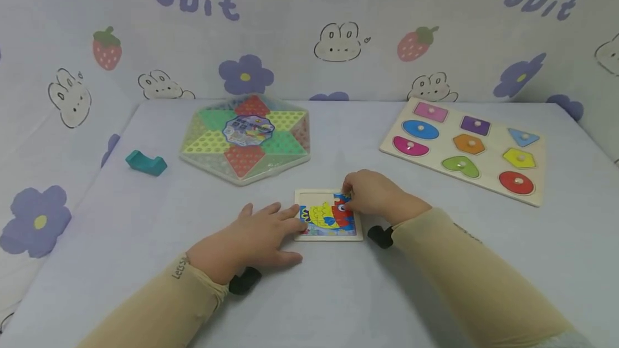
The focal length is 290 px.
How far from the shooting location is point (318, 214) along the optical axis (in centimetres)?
48.7

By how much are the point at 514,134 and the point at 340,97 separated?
1.280 ft

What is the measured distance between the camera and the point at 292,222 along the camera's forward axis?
0.432 metres

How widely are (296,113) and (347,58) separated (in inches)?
6.55

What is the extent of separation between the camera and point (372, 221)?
1.518 ft

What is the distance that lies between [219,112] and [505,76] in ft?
2.165

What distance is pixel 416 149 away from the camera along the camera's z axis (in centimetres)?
59.3

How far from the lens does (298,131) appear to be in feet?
1.997

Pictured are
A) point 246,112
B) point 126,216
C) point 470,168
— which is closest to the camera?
point 126,216

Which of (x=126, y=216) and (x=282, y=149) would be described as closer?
(x=126, y=216)

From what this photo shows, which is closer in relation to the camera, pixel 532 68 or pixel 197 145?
pixel 197 145

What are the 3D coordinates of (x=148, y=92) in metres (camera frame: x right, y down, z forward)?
(-0.382, -0.214, 0.676)

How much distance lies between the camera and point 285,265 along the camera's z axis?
0.408 meters

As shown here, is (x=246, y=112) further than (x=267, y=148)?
Yes

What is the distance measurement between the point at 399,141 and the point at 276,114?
27.3 cm

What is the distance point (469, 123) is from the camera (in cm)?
65.5

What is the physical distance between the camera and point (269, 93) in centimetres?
68.4

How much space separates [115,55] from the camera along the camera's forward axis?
0.570 m

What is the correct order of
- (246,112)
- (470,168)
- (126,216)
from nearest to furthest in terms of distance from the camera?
(126,216) < (470,168) < (246,112)

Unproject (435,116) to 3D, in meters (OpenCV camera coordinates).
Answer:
(0.286, -0.146, 0.665)

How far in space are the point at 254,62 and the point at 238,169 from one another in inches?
10.78

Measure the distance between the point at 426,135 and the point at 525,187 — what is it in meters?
0.206

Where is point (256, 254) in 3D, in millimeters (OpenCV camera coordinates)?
(-69, 116, 372)
